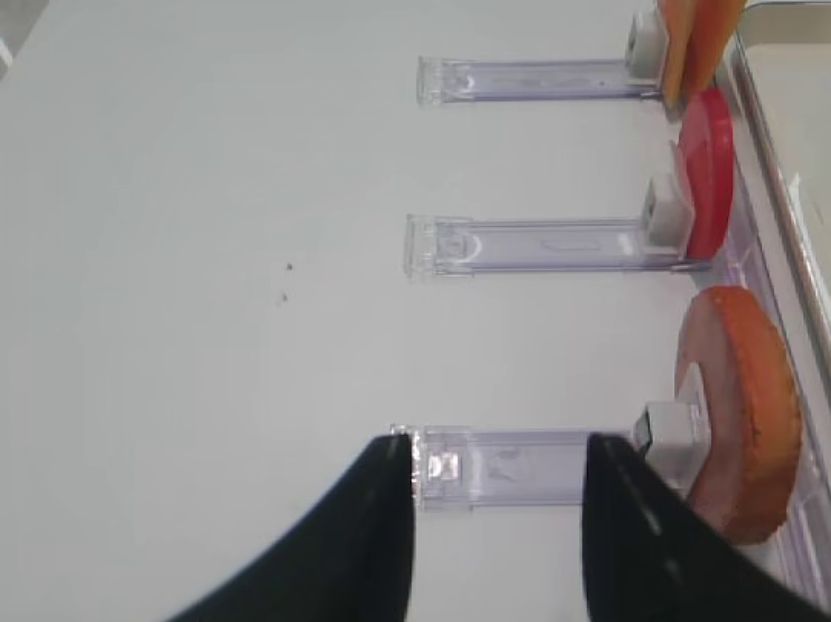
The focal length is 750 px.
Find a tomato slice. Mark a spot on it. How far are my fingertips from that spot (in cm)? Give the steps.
Where the fingertips would meet: at (499, 464), depth ≈ 12.1 cm
Tomato slice: at (708, 132), depth ≈ 34.4 cm
Ahead = object depth - fingertip depth = 34.4 - 12.1 = 22.3 cm
Right of the fingertips ≈ 9.7 cm
Down from the fingertips ≈ -10.0 cm
Straight-line distance = √(ahead² + right² + down²) = √(22.3² + 9.7² + (-10.0)²) = 26.3 cm
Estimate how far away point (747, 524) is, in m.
0.257
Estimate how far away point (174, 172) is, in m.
0.441
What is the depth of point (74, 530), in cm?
31.6
